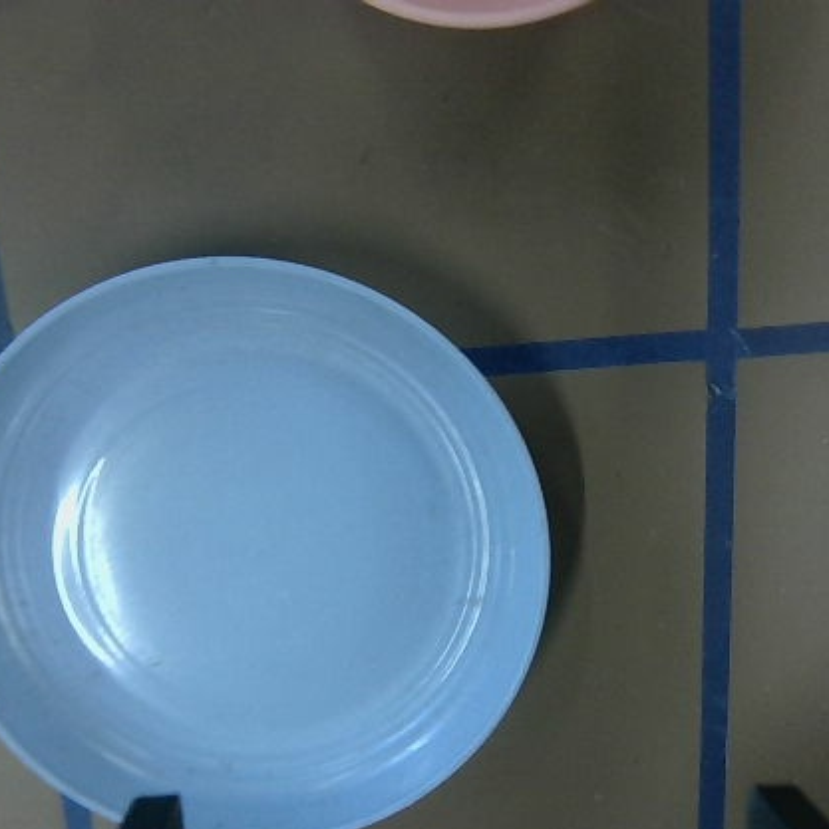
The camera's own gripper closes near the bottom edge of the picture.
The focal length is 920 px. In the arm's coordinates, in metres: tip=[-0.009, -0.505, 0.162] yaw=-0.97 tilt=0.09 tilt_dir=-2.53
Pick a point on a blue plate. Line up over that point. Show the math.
Blue plate: pixel (239, 557)
Going straight down, the gripper lands at: (427, 563)
Offset right in the picture ≈ -0.065 m
Offset up in the picture ≈ 0.003 m
Picture right, in the arm's axes = (cos(yaw), sin(yaw)) = (cos(-0.97), sin(-0.97)) = (0.565, -0.825)
Picture up, in the arm's axes = (-sin(yaw), cos(yaw)) = (0.825, 0.565)
Move = offset right × picture right + offset up × picture up = -0.065 × (0.565, -0.825) + 0.003 × (0.825, 0.565) = (-0.034, 0.055) m
Target = tip + move = (-0.009, -0.505) + (-0.034, 0.055) = (-0.043, -0.450) m
Length of the move = √((-0.034)² + 0.055²) = 0.065 m
Lined up to begin with (within 0.02 m)? 0.065 ≥ 0.02, so no
